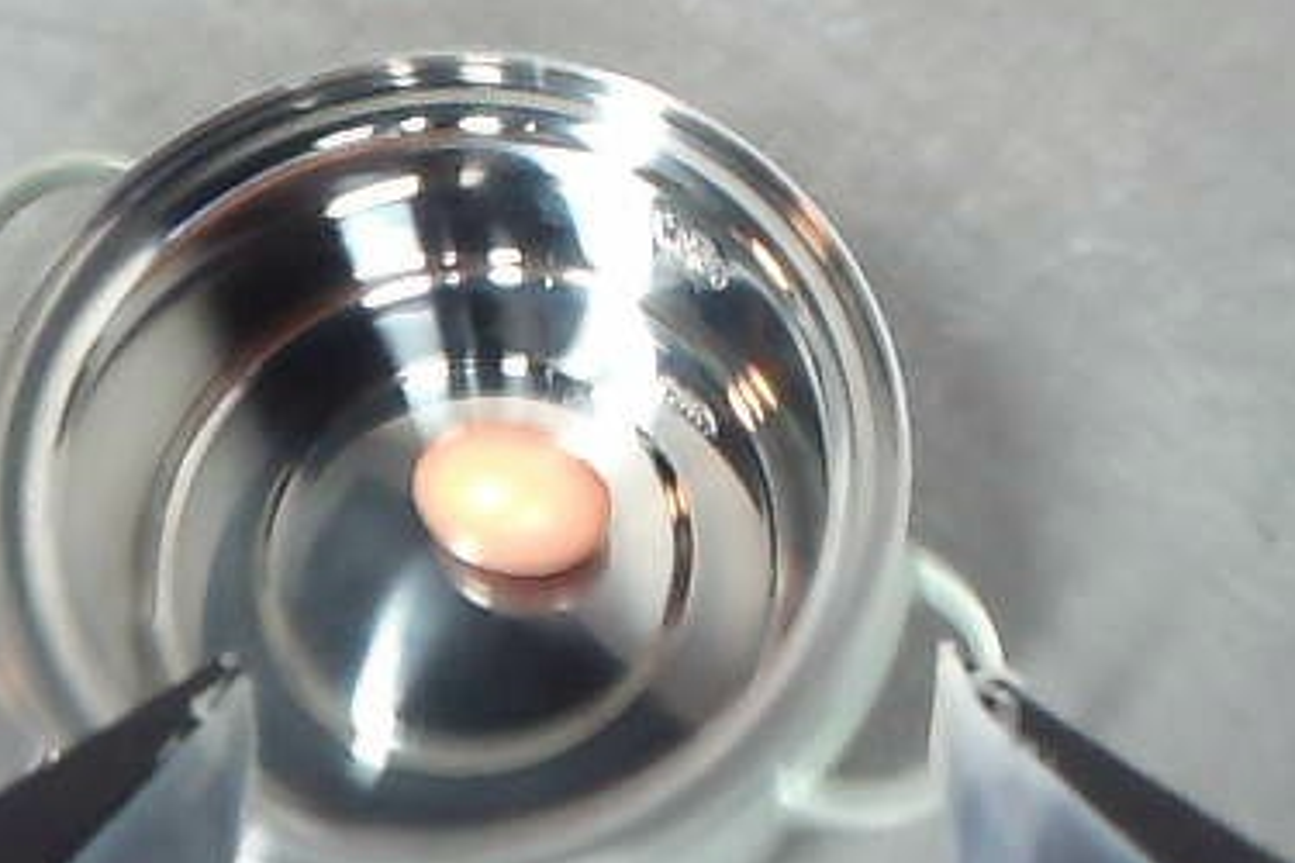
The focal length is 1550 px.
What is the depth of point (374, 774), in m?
0.426
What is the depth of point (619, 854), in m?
0.346
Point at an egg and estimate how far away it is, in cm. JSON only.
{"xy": [512, 502], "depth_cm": 43.3}
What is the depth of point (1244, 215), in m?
0.556
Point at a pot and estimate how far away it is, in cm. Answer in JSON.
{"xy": [319, 595], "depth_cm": 45.2}
